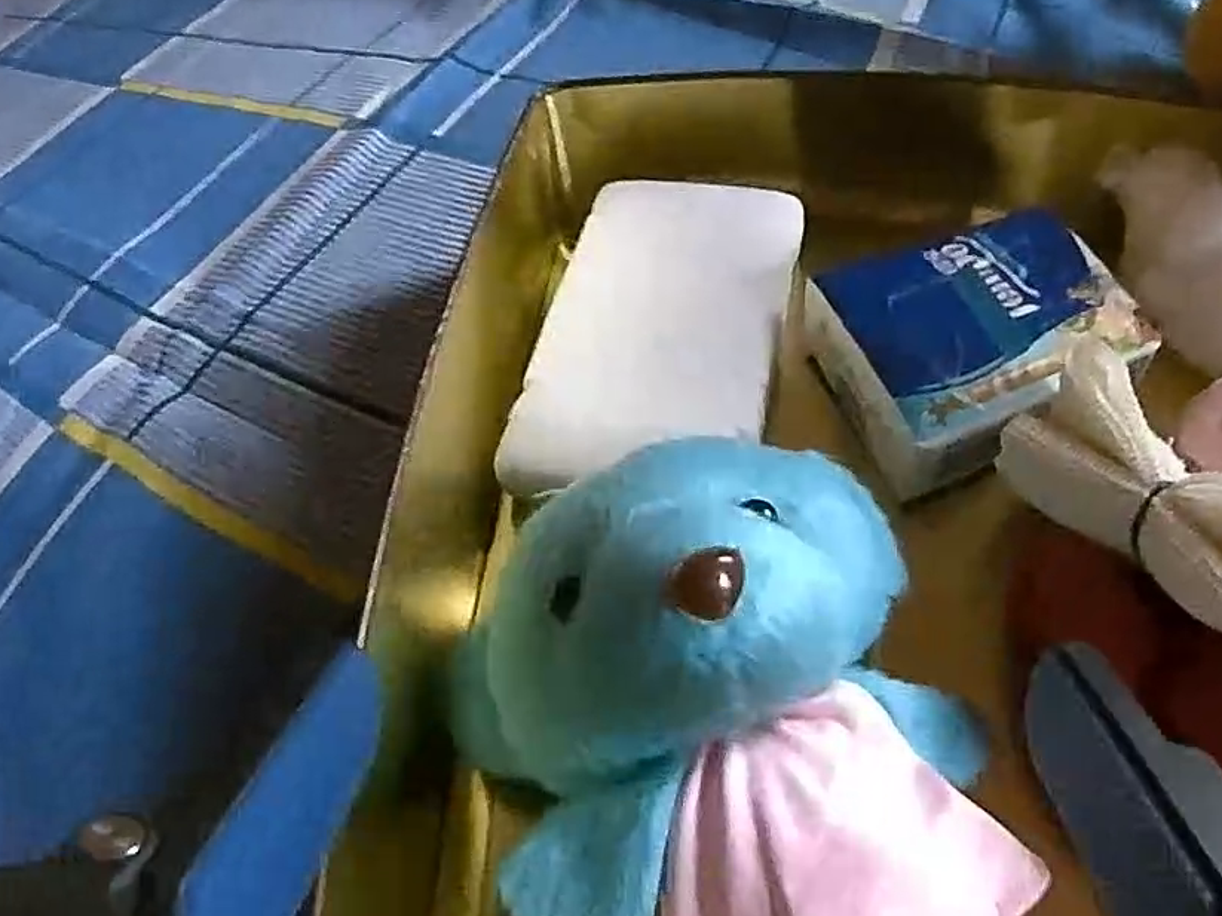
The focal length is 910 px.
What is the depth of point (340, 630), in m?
0.189
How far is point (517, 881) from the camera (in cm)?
12.3
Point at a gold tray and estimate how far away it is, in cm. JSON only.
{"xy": [472, 308], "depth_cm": 19.2}
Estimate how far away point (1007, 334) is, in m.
0.198
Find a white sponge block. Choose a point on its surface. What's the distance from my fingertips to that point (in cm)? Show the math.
Where the fingertips would meet: pixel (700, 631), depth ≈ 13.1 cm
White sponge block: pixel (657, 324), depth ≈ 21.7 cm
Forward = object depth - fingertip depth = 21.7 - 13.1 = 8.6 cm
Right of the fingertips ≈ -1.1 cm
Down from the fingertips ≈ -5.1 cm
Total distance = √(forward² + right² + down²) = √(8.6² + (-1.1)² + (-5.1)²) = 10.1 cm
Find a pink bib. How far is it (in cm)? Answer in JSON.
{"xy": [753, 766], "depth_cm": 13.0}
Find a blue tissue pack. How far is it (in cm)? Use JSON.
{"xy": [970, 324], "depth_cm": 20.0}
